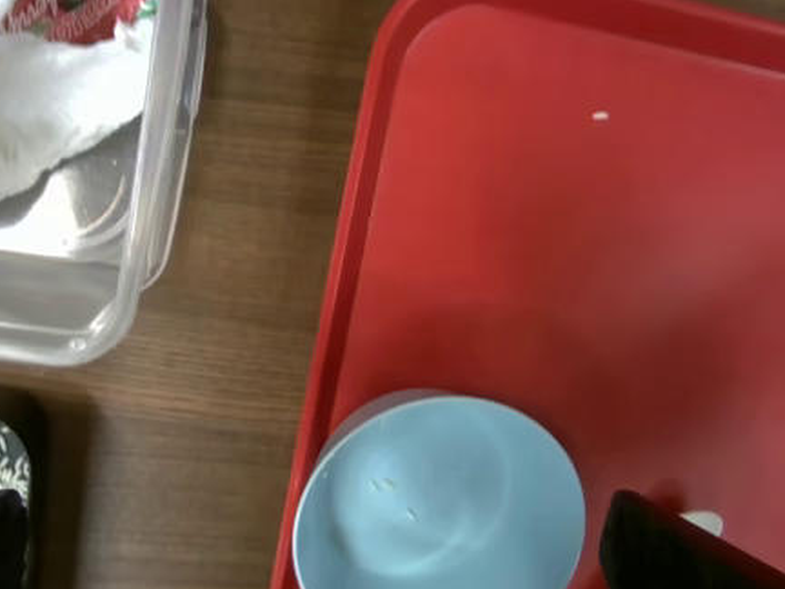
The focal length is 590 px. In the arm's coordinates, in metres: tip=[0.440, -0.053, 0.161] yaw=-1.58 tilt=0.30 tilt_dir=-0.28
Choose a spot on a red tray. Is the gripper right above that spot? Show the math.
Red tray: pixel (616, 259)
Where the gripper would land: (287, 324)
Gap right in the image ≈ 0.149 m
Gap up in the image ≈ 0.029 m
Image right, in the arm's axes = (cos(yaw), sin(yaw)) = (cos(-1.58), sin(-1.58)) = (-0.009, -1.000)
Image up, in the arm's axes = (-sin(yaw), cos(yaw)) = (1.000, -0.009)
Move = gap right × image right + gap up × image up = 0.149 × (-0.009, -1.000) + 0.029 × (1.000, -0.009) = (0.028, -0.149) m
New position = tip + move = (0.440, -0.053) + (0.028, -0.149) = (0.468, -0.202) m
Length of the move = √(0.028² + (-0.149)²) = 0.152 m
Lined up (within 0.02 m)? 0.152 ≥ 0.02, so no
